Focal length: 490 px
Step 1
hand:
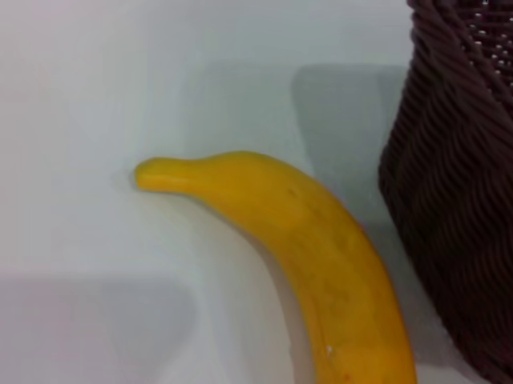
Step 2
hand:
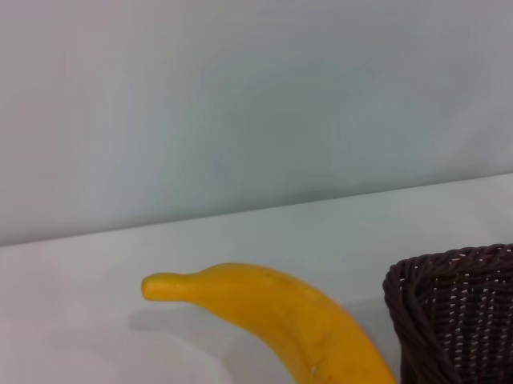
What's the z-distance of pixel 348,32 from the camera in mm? 381 millimetres
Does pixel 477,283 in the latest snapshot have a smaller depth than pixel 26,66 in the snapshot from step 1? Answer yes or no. No
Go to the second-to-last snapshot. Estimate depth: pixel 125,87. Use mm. 267 millimetres
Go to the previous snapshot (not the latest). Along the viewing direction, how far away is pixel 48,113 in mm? 244 millimetres
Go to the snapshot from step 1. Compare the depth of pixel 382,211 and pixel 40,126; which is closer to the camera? Pixel 40,126
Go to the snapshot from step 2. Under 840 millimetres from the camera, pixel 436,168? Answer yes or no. Yes
